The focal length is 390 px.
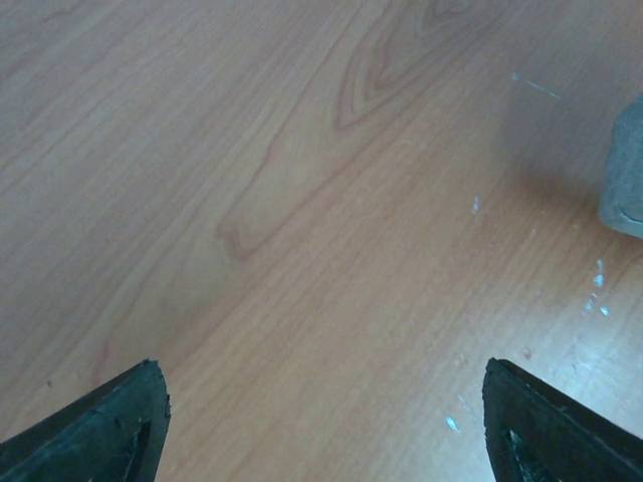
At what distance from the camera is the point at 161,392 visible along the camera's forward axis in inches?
3.60

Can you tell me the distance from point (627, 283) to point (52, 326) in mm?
300

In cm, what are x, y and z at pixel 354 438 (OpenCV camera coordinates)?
(1.7, 9.3, 18.6)

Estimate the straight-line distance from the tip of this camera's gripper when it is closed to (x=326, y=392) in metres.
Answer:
0.102

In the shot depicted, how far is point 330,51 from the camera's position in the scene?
23.0cm

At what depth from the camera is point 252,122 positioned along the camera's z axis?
0.708ft

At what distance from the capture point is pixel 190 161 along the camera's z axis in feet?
0.681

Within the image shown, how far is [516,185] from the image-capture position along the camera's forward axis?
0.224m

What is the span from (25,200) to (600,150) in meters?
0.321

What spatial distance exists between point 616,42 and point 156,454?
335mm

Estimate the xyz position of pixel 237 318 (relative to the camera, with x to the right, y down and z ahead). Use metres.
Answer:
(-0.039, 0.038, 0.193)

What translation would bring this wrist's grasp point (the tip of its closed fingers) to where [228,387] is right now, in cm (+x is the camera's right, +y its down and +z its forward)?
(-4.4, 3.4, 9.1)

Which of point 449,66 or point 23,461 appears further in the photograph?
point 449,66

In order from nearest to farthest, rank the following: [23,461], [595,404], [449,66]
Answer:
[23,461] < [595,404] < [449,66]

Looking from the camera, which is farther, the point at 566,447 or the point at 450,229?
the point at 450,229

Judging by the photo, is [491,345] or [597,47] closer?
[491,345]

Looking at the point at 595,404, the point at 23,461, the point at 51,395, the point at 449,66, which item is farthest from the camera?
the point at 449,66

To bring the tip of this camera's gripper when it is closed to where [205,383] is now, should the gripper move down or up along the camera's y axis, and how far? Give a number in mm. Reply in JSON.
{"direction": "down", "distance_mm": 32}

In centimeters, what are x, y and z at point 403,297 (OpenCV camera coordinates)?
(4.4, 2.9, 20.3)

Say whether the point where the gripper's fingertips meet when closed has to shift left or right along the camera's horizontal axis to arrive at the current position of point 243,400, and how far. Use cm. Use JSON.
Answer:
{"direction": "left", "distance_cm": 3.7}

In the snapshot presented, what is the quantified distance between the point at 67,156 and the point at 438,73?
0.212 metres

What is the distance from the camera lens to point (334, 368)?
192 millimetres

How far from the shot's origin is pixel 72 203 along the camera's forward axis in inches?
7.73

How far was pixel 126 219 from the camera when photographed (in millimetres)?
198

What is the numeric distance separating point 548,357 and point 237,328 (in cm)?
16.1

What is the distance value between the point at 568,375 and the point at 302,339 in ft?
0.459

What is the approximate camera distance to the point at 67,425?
62 mm
